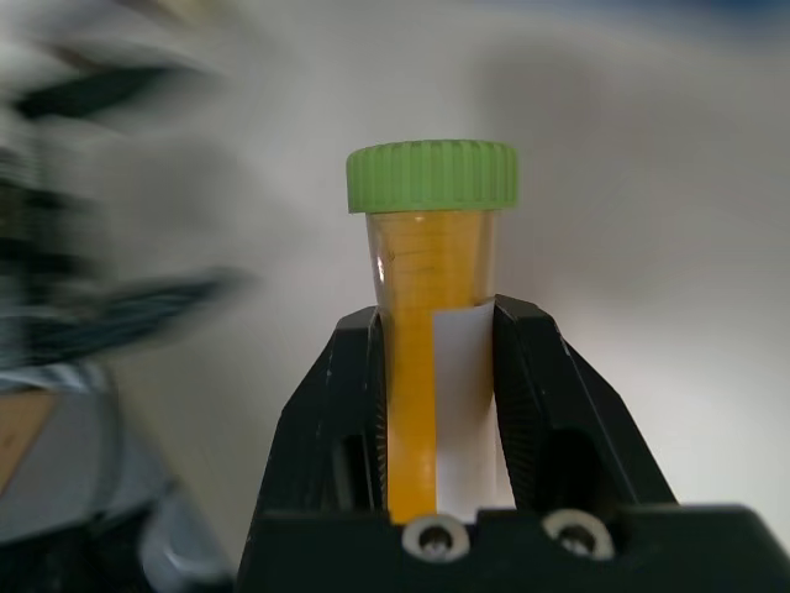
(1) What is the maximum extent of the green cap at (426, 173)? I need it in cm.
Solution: 3.0 centimetres
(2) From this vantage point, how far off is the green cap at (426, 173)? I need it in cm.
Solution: 7.9 centimetres
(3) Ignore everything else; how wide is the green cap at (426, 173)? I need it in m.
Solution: 0.011 metres
